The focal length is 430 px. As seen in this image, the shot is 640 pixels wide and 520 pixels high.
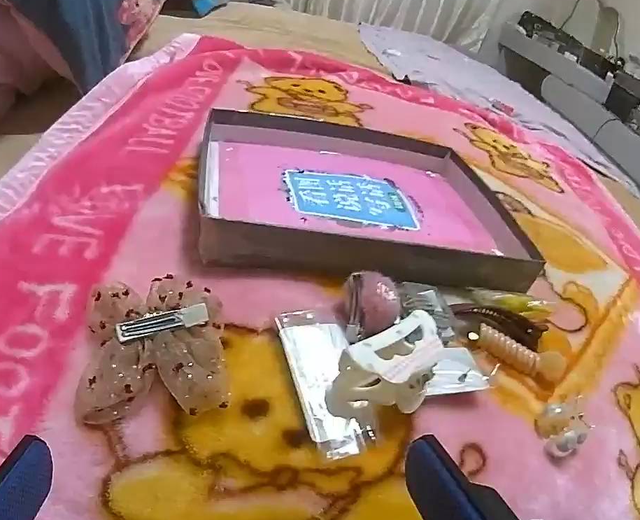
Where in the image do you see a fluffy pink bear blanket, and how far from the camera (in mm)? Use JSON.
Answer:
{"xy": [364, 457], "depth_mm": 208}

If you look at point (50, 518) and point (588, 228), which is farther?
point (588, 228)

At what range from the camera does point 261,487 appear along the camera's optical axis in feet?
0.606

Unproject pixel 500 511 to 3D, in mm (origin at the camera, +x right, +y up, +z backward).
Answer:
(43, -51, -77)

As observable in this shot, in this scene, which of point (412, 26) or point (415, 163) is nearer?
point (415, 163)

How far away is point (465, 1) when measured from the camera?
97.83 inches

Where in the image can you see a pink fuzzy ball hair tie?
[374, 297]

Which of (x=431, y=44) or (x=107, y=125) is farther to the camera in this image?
(x=431, y=44)

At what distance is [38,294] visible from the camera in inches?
9.42

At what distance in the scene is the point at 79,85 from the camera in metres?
0.450

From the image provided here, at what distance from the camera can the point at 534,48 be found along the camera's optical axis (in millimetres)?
2345

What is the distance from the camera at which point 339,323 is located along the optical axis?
285mm

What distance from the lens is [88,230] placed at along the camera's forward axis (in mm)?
301

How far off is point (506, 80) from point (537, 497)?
5.764ft

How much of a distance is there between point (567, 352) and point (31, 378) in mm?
419

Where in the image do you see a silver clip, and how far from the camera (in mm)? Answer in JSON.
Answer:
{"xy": [163, 322], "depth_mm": 206}

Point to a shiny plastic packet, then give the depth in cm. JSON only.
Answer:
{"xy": [320, 382], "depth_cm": 22.6}

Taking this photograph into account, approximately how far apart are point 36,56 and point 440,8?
9.291 ft

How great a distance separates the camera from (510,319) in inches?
12.30

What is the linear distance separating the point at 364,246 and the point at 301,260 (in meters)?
0.046

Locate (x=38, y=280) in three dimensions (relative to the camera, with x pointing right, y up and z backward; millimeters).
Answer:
(-189, -9, -247)
